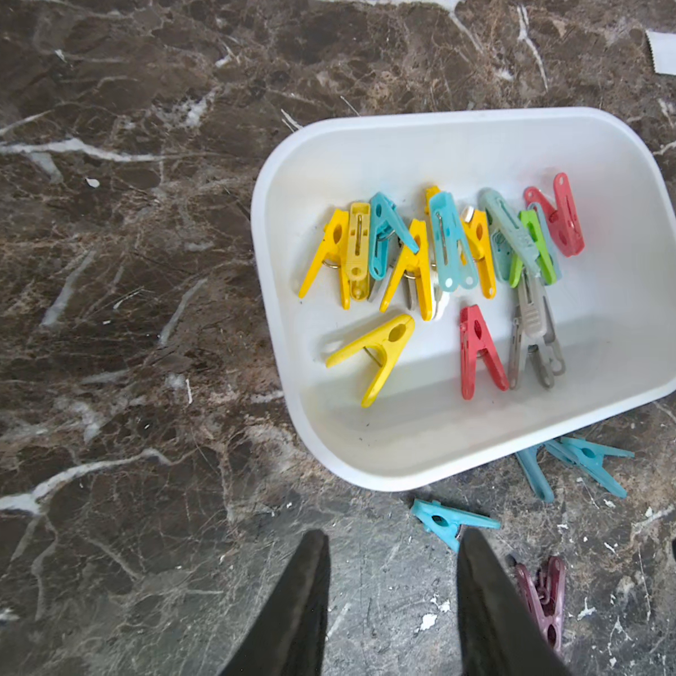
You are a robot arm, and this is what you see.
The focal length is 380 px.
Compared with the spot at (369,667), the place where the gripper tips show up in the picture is higher.
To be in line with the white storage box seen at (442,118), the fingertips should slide 0.03 metres to the right.
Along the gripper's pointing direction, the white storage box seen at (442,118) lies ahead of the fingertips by 0.16 metres.
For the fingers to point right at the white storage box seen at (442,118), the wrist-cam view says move up.
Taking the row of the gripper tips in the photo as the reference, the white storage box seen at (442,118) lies above it.
